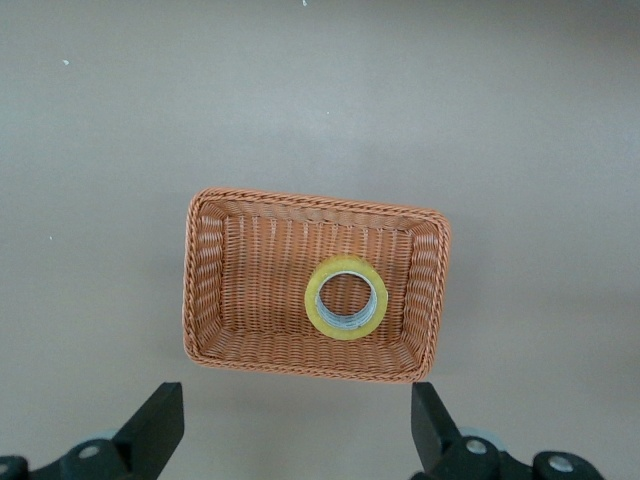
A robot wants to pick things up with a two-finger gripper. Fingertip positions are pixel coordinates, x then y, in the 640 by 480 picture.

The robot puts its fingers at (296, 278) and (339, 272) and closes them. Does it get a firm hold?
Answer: No

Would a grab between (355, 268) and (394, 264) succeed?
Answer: No

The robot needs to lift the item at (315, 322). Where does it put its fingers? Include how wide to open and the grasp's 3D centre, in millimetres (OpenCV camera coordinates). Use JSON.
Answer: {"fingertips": [[299, 307], [328, 299]], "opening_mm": 42, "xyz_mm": [-13, 84, 547]}

